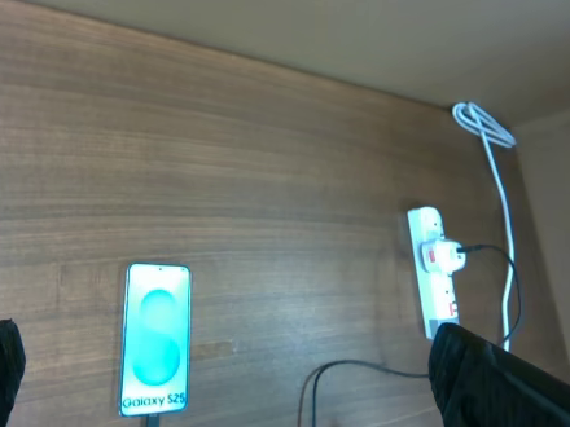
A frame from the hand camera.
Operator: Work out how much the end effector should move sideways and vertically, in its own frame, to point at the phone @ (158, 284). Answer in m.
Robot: 0.078 left; 0.207 down
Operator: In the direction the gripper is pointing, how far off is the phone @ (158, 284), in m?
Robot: 0.285
